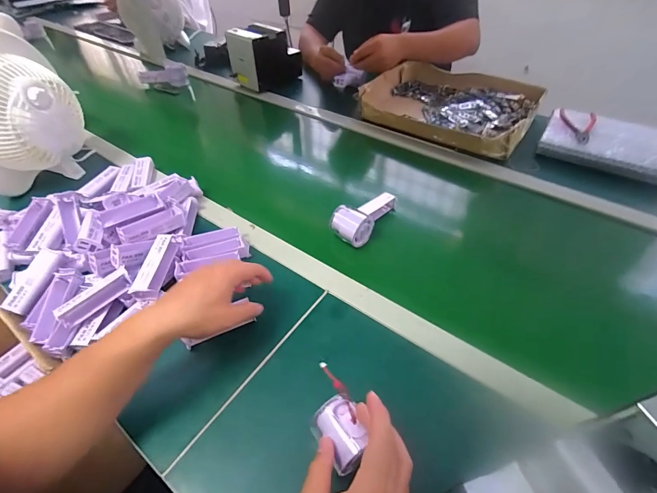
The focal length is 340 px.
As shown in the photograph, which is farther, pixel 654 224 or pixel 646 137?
pixel 646 137

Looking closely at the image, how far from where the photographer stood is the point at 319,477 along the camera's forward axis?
30.3 cm

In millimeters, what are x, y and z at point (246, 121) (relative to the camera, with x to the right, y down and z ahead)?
(-283, -429, 1168)

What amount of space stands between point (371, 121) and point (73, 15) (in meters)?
2.039

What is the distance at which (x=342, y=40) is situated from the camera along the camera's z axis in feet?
4.121

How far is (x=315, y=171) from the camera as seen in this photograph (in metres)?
2.600

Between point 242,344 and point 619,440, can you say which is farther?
point 242,344

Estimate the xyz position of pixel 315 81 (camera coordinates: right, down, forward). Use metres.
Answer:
(-0.042, -0.532, 1.096)

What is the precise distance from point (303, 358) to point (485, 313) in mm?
683

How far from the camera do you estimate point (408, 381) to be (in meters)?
0.436

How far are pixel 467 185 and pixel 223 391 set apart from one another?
653 mm

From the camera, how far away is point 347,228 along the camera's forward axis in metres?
0.576

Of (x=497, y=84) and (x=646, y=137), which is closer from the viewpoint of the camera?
(x=646, y=137)

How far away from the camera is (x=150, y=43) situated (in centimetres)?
124.1

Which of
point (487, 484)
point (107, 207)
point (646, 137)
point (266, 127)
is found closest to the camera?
point (487, 484)

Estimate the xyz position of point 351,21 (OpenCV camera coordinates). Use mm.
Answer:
(81, -778, 1176)

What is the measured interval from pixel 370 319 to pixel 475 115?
2.057ft

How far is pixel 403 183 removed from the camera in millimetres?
2133

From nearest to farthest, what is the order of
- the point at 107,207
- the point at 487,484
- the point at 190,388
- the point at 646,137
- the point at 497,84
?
the point at 487,484 → the point at 190,388 → the point at 107,207 → the point at 646,137 → the point at 497,84

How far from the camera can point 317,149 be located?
8.168 ft

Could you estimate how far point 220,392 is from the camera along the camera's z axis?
446 millimetres

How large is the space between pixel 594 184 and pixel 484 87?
15.95 inches

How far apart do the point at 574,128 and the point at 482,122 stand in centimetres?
19.4
